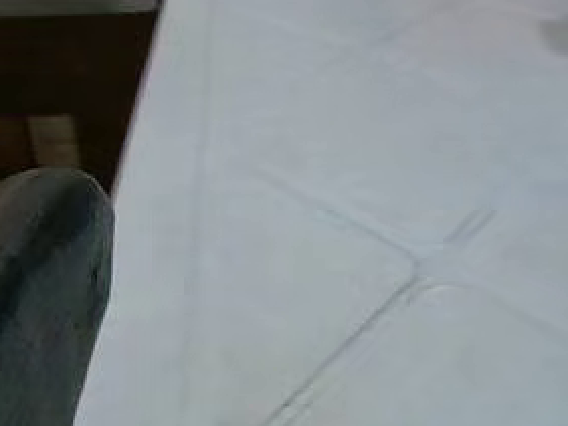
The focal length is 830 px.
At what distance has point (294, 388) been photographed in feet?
0.677

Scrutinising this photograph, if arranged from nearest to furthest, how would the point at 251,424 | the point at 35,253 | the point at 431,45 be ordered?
the point at 35,253 < the point at 251,424 < the point at 431,45

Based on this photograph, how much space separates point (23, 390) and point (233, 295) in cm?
16.4

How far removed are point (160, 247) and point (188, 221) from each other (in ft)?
0.056

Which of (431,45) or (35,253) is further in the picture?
(431,45)

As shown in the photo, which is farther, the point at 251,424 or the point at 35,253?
the point at 251,424

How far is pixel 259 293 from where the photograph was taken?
23.8 cm

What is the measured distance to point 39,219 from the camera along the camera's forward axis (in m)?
0.085

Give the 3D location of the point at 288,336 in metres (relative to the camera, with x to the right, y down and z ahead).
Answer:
(0.001, 0.033, 0.222)

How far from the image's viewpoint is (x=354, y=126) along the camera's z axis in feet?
1.070

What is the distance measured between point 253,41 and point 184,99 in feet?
0.244

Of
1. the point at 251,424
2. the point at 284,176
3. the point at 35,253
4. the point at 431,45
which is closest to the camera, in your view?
the point at 35,253

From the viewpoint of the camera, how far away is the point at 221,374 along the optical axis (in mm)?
211

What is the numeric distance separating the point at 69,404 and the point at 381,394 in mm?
125

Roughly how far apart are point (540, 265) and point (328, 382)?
0.081m

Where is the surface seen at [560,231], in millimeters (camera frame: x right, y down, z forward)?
(89, 6, 260)

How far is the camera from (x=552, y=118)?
12.97 inches

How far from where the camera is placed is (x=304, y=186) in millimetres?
287

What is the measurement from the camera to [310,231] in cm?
26.4

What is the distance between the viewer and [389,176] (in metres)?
0.293

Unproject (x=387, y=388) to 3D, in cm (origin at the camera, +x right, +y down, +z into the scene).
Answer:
(2.6, 4.4, 20.5)

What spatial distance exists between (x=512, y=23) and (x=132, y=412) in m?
0.314
